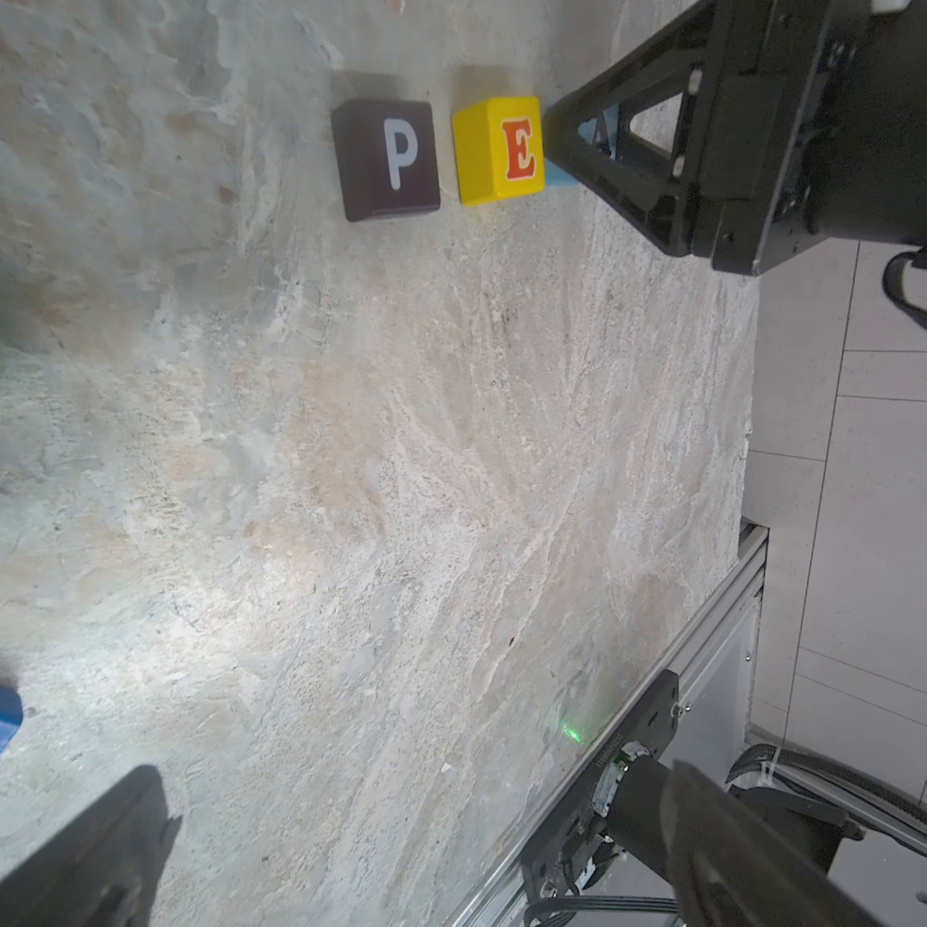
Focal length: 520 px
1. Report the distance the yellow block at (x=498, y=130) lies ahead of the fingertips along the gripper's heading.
146mm
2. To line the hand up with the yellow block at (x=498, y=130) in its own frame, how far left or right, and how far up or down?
28mm right, 110mm up
